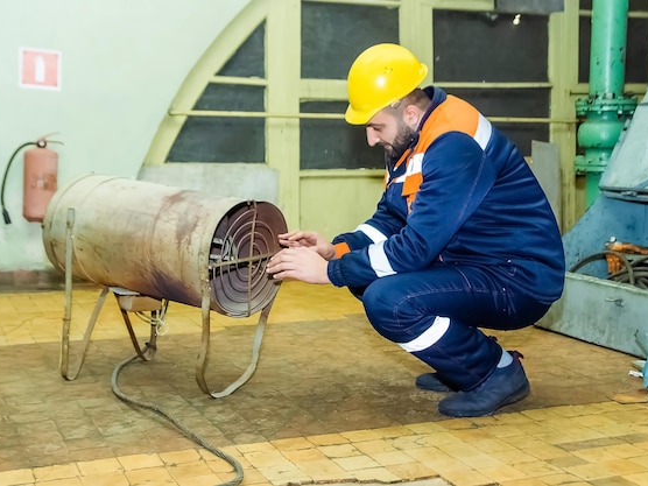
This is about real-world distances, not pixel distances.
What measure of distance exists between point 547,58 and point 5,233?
438cm

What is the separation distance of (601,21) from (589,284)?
224 centimetres

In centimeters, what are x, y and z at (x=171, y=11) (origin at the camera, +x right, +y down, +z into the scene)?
(-103, -158, 618)

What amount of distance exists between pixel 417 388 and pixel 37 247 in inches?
134

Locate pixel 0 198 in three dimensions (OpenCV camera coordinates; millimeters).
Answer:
(-2117, -290, 5948)

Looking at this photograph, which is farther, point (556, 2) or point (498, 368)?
point (556, 2)

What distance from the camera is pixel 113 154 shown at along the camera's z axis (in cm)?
616

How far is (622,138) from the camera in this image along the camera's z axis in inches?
191

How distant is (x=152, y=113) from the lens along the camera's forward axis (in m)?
6.20

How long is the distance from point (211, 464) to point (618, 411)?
1565 millimetres

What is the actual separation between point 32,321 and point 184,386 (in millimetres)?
1653

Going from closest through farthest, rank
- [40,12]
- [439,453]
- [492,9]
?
[439,453], [40,12], [492,9]

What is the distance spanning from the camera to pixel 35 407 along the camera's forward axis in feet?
11.1

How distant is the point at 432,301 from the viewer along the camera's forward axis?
3.14m

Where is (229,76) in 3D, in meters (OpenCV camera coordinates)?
(-0.68, -1.19, 6.47)

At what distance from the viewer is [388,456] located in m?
2.88

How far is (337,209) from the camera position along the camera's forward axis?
6.86 m

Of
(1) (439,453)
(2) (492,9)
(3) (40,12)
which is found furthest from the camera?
(2) (492,9)

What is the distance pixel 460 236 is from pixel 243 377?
1022mm

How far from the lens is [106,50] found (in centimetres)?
606

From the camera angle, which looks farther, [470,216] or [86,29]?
[86,29]

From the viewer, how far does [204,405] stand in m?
3.43

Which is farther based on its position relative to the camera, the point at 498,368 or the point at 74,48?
the point at 74,48
